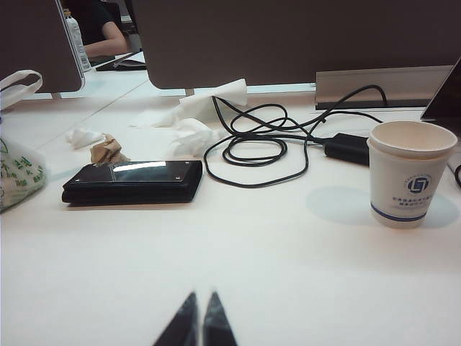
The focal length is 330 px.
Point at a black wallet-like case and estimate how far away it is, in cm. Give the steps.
Location: (133, 182)
Edge pixels: (64, 184), (200, 181)
Size in pixels = √((200 - 64)² + (184 - 181)²) = 136 px
Real size ≈ 18.1 cm
Distance from the camera = focal length · real size / size in pixels = 330 · 18.1 / 136 = 43.9 cm
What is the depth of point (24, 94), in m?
0.436
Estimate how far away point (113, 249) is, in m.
0.357
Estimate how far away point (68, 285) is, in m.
0.317
